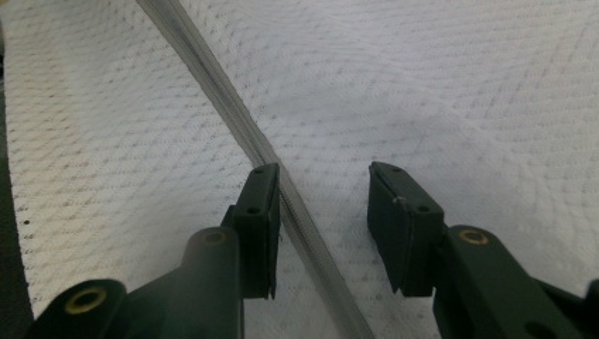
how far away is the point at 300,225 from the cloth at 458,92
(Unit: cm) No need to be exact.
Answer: 9 centimeters
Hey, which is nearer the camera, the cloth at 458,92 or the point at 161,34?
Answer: The cloth at 458,92
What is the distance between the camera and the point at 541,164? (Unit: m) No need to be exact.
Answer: 0.11 meters
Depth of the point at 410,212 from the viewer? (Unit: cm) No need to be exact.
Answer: 7 centimeters
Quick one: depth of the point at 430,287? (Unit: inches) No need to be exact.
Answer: 3 inches
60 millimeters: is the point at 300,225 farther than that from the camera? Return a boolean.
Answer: True
